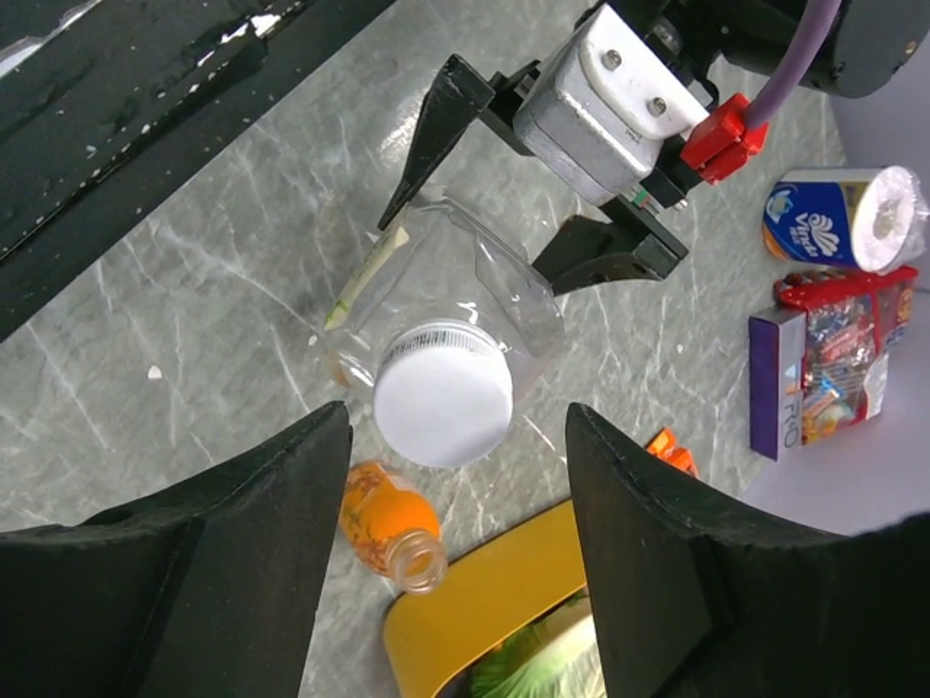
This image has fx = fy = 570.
Out of the yellow tray located at (528, 570) and the white cap located at (443, 386), the one positioned closer to the gripper's fingertips is the white cap.
toward the white cap located at (443, 386), the camera-relative depth direction for the orange bottle located at (388, 522): closer
Compared with the jaws, the orange bottle located at (388, 522) is further to the left in the image.
Looking at the image, the white cap located at (443, 386) is positioned relative to the orange bottle located at (388, 522) in this vertical direction: up.
